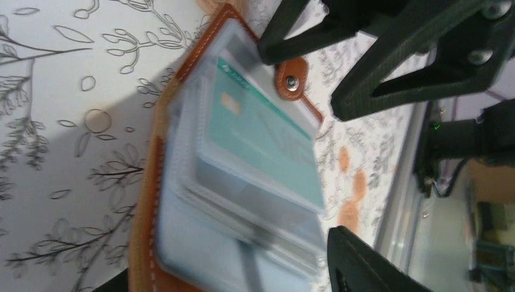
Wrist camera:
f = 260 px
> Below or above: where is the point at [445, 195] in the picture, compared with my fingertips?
In the picture, the point at [445, 195] is above the fingertips.
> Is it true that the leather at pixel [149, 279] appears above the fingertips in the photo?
No.
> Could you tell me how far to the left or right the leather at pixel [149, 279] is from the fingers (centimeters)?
2.8 cm to the left to line up with the leather at pixel [149, 279].
